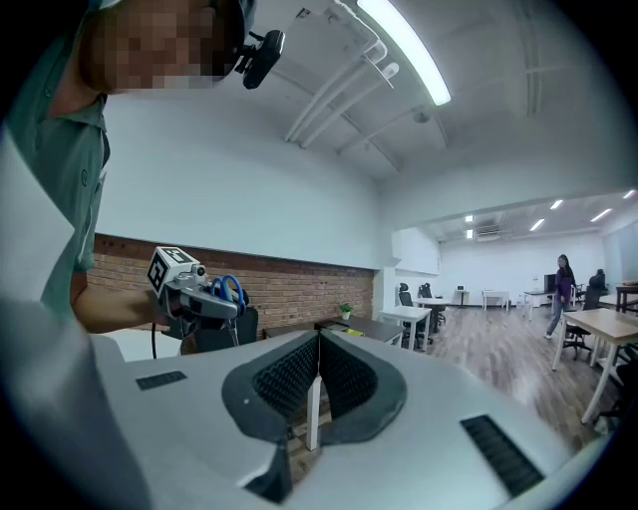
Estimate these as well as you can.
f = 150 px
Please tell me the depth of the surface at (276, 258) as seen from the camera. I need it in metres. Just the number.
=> 1.329
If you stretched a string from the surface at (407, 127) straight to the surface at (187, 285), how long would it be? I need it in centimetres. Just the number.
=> 264.8
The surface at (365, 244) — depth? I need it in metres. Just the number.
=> 2.129
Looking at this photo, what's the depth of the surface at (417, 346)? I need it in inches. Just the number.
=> 86.9
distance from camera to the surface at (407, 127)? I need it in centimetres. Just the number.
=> 150.5
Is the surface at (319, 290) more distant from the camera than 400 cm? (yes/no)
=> No.
